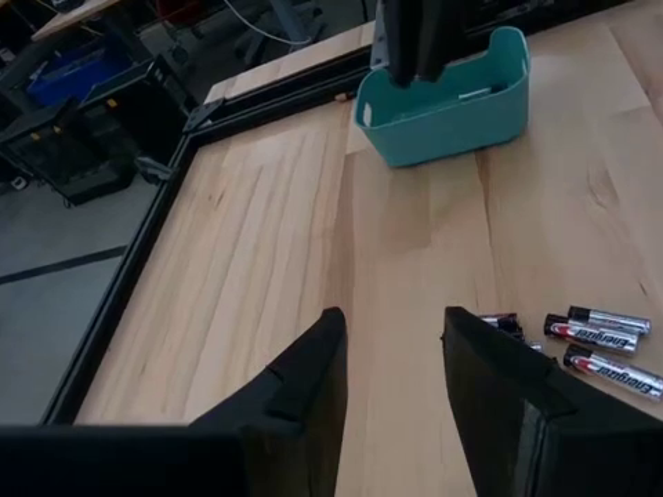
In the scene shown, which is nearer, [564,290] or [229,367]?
[564,290]

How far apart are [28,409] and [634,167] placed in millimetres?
2227

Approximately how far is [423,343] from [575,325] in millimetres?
98

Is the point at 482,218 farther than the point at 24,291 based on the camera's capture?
No

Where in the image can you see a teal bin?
(444, 101)

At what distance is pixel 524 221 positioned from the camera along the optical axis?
0.34 metres

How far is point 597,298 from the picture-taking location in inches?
10.89

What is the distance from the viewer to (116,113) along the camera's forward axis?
7.693 ft

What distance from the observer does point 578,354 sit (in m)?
0.26

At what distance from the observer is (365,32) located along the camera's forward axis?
64.1 centimetres

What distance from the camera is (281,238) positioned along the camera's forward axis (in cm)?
45.2

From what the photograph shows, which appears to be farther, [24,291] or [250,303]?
[24,291]

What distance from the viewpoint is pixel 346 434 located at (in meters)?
0.30

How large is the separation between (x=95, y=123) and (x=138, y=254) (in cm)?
234.0

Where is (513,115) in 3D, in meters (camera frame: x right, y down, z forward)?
(0.151, -0.111, 0.366)

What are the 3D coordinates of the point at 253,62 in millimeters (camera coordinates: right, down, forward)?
(-505, -1205, 2920)

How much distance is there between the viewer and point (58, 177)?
9.190 feet

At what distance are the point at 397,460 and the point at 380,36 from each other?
0.51m
